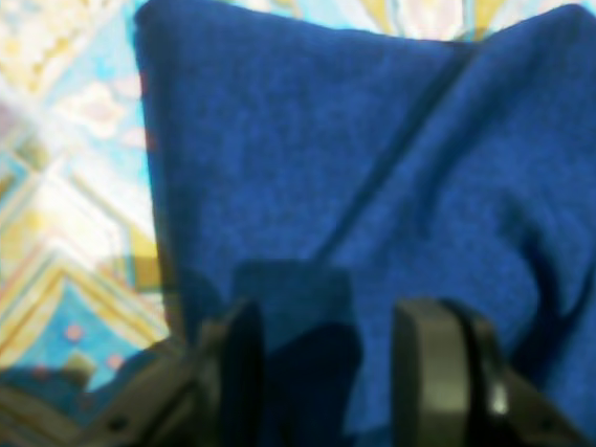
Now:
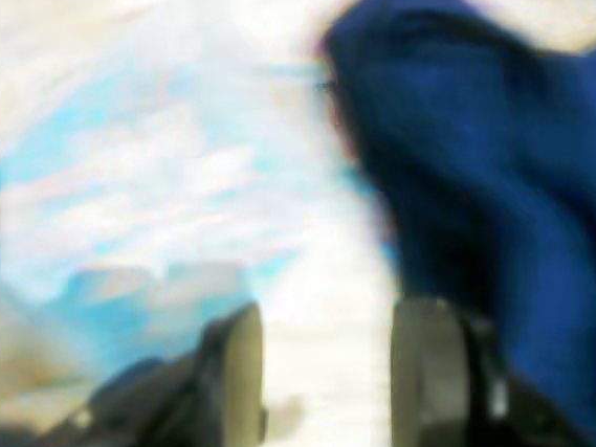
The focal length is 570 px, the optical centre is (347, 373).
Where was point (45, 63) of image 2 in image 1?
out of view
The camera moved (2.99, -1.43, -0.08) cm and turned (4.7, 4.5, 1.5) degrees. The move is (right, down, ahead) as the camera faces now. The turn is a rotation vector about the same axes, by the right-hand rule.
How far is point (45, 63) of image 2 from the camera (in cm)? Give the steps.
Same point in image 1: out of view, so can't triangulate
Depth ≈ 15.9 cm
